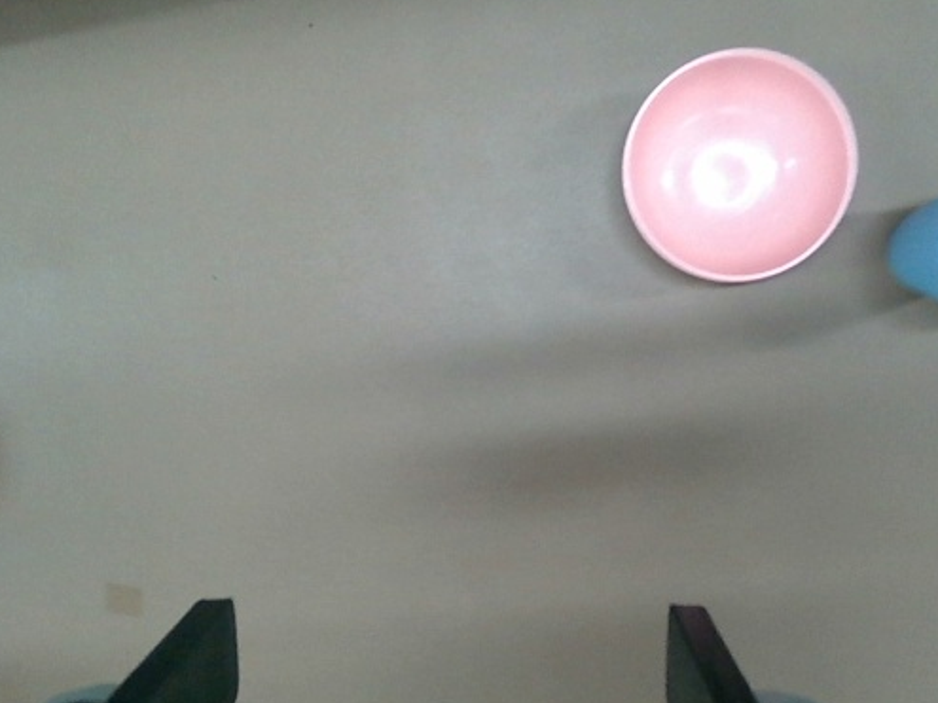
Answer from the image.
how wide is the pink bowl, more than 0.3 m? No.
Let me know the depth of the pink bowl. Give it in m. Approximately 0.478 m.
